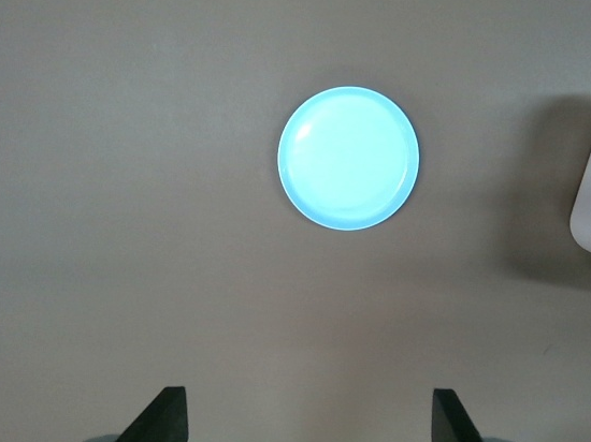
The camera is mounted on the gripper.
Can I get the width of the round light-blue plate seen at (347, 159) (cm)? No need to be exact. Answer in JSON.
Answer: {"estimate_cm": 18}
